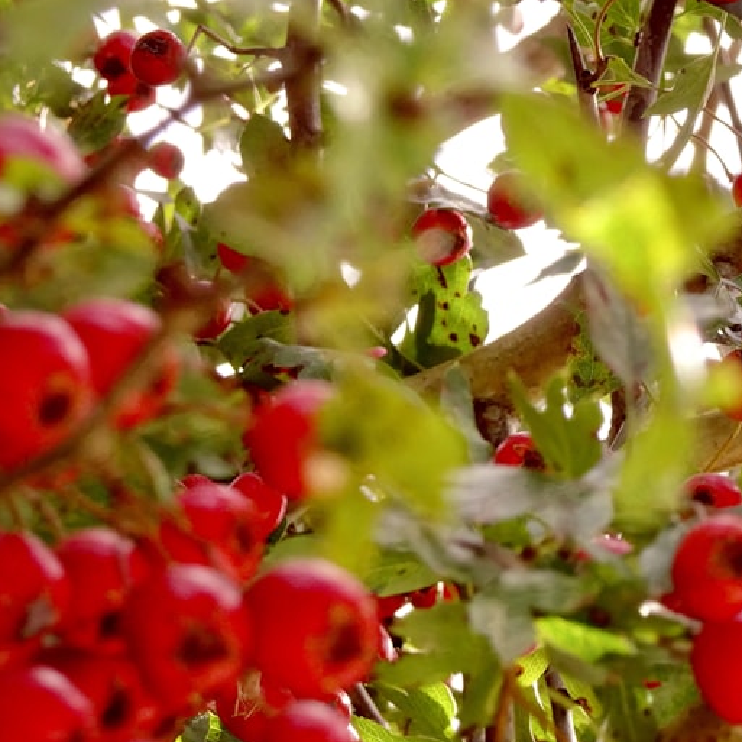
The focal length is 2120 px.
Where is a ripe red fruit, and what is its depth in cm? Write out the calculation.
Position in the image: (25, 385)
Edges: (10, 466), (38, 311)
Apparent span = sqrt((38 - 10)**2 + (466 - 311)**2) = 158 px
Actual span ~ 1.2 cm
Depth = focal length * actual span / apparent span = 2120 * 1.2 / 158 = 16.1 cm
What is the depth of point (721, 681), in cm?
18.6
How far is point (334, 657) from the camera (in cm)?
17.8
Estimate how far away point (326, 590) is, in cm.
17.8
